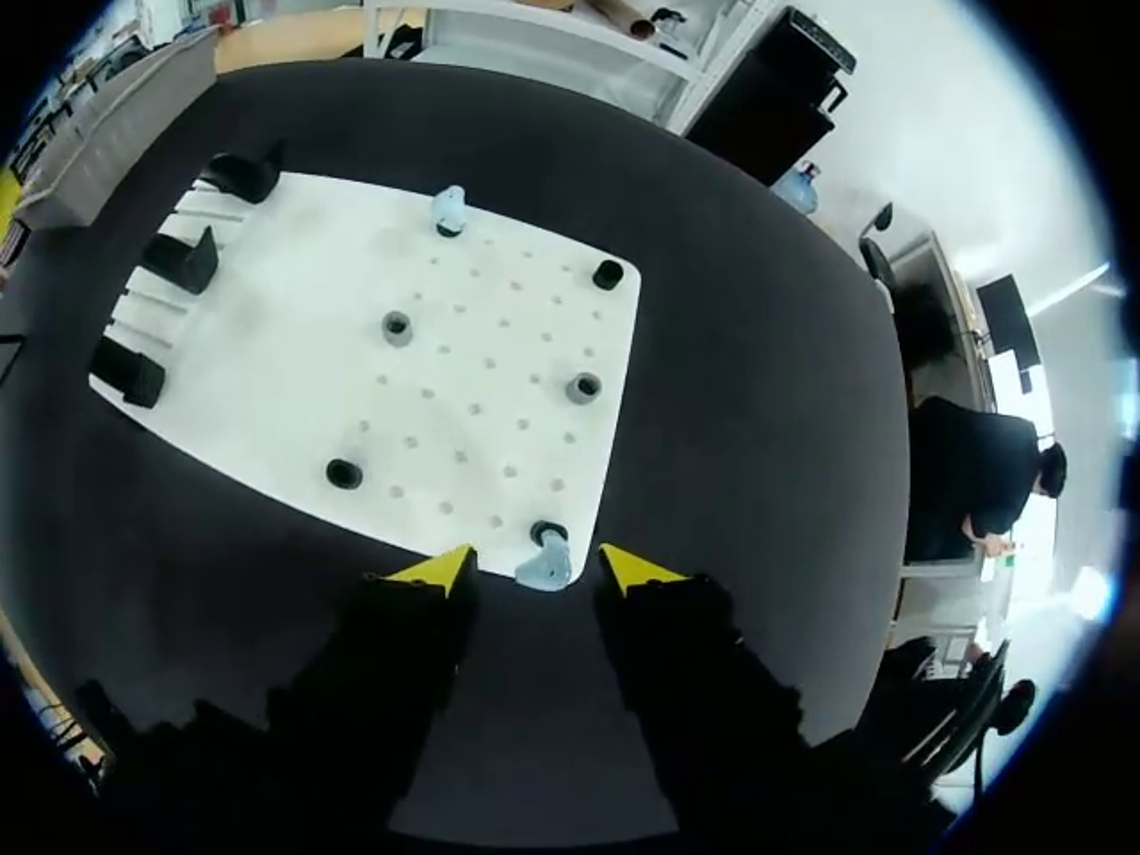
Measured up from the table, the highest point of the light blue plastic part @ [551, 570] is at 39 millimetres.
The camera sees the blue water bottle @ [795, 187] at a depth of 1073 millimetres.
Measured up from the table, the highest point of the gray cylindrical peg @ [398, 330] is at 17 millimetres.
